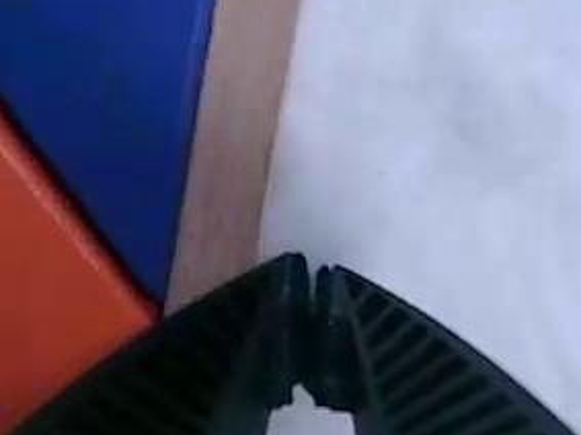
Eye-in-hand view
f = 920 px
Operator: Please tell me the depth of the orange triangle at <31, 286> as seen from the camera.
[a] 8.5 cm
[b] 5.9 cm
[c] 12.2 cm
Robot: [c] 12.2 cm
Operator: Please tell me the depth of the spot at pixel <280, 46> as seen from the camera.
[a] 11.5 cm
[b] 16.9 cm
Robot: [a] 11.5 cm
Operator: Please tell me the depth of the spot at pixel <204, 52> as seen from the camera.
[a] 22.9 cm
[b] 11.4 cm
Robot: [b] 11.4 cm
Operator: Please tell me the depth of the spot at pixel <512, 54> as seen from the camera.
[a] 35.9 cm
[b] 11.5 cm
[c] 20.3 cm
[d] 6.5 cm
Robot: [b] 11.5 cm
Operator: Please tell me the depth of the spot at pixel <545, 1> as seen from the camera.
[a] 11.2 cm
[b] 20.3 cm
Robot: [a] 11.2 cm
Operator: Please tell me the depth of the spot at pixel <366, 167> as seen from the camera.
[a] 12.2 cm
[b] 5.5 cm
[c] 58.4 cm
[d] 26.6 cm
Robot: [a] 12.2 cm
